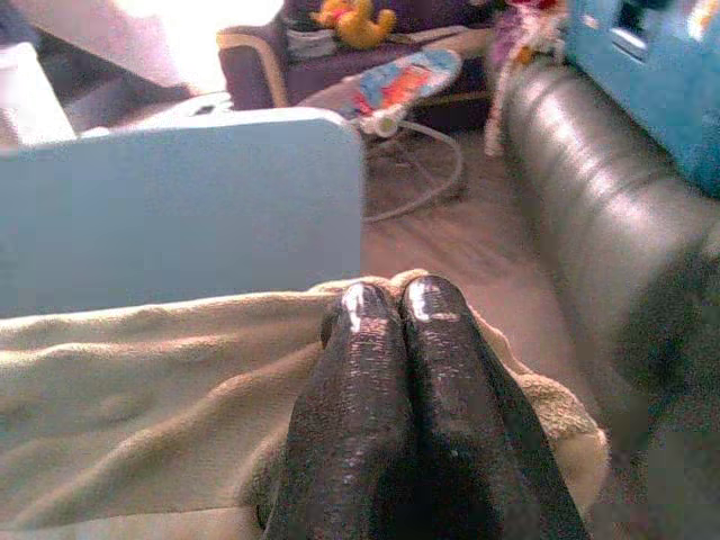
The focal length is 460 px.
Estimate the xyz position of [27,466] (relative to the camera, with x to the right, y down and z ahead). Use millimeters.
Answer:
(-78, 45, 106)

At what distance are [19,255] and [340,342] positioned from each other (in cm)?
41.5

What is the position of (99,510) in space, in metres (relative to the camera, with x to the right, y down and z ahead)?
(-0.055, 0.050, 0.095)

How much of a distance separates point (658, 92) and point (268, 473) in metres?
0.635

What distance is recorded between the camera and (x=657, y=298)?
44.6cm

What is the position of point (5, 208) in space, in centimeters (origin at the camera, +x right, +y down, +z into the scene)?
(-28.1, -4.8, 35.8)

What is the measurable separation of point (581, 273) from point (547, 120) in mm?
339

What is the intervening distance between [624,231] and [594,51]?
400 millimetres

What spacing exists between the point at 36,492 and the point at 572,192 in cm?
68.0

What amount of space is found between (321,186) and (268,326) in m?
0.235

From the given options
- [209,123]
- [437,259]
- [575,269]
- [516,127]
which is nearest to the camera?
[209,123]

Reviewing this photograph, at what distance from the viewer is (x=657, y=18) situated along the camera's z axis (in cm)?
53.7

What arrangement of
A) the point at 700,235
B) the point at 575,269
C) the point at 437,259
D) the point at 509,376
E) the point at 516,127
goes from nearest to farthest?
the point at 509,376
the point at 700,235
the point at 575,269
the point at 516,127
the point at 437,259

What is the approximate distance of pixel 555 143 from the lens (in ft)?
2.453

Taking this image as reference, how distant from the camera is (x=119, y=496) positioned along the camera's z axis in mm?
95

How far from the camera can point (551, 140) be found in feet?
2.497

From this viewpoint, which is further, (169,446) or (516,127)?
(516,127)

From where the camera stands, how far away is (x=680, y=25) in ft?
1.617

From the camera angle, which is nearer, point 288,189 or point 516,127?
point 288,189

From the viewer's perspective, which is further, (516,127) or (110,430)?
(516,127)

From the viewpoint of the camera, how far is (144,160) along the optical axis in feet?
1.090

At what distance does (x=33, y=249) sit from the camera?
37.2 centimetres

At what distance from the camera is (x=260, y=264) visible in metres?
0.364
